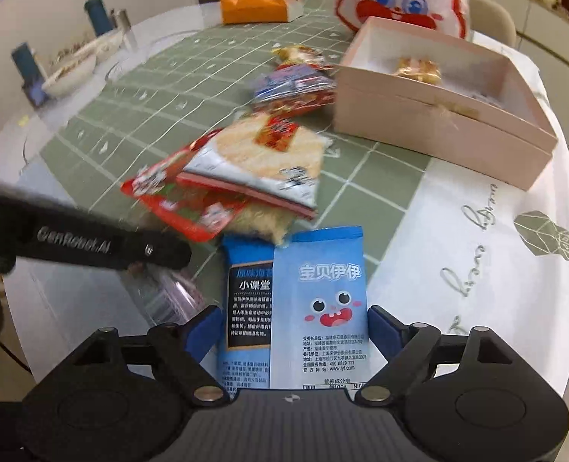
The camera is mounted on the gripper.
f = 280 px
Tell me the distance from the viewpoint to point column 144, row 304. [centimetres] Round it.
About 17 cm.
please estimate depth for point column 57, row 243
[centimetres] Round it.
About 7 cm.
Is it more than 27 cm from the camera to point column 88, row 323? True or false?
False.
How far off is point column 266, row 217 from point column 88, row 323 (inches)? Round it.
About 6 in.
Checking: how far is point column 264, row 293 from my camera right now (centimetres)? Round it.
About 13 cm.
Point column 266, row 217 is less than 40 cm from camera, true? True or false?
True.
